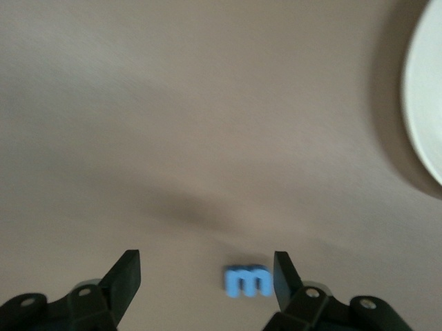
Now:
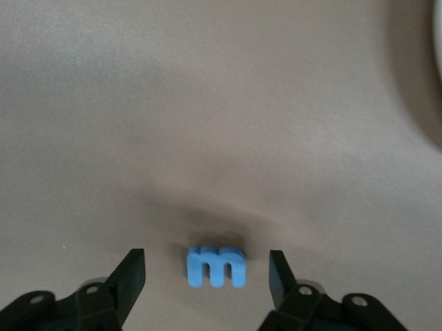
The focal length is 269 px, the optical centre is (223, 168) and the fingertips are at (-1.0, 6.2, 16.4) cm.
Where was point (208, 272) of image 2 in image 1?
[241, 285]
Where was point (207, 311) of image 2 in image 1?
[241, 316]
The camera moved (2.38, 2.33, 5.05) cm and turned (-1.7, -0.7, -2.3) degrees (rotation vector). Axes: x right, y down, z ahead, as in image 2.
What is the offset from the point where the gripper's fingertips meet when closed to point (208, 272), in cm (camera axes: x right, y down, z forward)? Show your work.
In image 1: (241, 285)
Lens distortion: small
With the camera's turn undone = (241, 285) rotated by (1.7, 0.7, 2.3) degrees = (240, 276)
Shift in x = 240 − 208 = 32 px
Pixels from centre = 240 − 223 = 17 px
Depth = (focal length × move right − pixels from centre × move ahead) ÷ shift = (269 × 2.38 − 17 × 5.05) ÷ 32 = (640.22 − 85.85) ÷ 32 = 554.37 ÷ 32 = 17.3 cm
Right of the camera = (x − centre x) × depth ÷ focal length = (208 − 223) × 17.3 ÷ 269 = -1.0 cm
Down from the camera = (y − centre y) × depth ÷ focal length = (272 − 168) × 17.3 ÷ 269 = 6.7 cm
From the fingertips = (right, down, depth) − fingertips = (-1.0, 6.7, 17.3) − (-1.0, 6.2, 16.4) = (0.0, 0.5, 0.9) cm
Between the fingers? maybe
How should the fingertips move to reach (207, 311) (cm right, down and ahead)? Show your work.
In image 1: (241, 316)
Lens distortion: small
With the camera's turn undone = (241, 316) rotated by (1.7, 0.7, 2.3) degrees = (238, 307)
Shift in x = 238 − 207 = 31 px
Pixels from centre = 238 − 223 = 15 px
Depth = (focal length × move right − pixels from centre × move ahead) ÷ shift = (269 × 2.38 − 15 × 5.05) ÷ 31 = (640.22 − 75.75) ÷ 31 = 564.47 ÷ 31 = 18.2 cm
Right of the camera = (x − centre x) × depth ÷ focal length = (207 − 223) × 18.2 ÷ 269 = -1.1 cm
Down from the camera = (y − centre y) × depth ÷ focal length = (311 − 168) × 18.2 ÷ 269 = 9.7 cm
From the fingertips = (right, down, depth) − fingertips = (-1.1, 9.7, 18.2) − (-1.0, 6.2, 16.4) = (-0.1, 3.5, 1.8) cm
Between the fingers? no
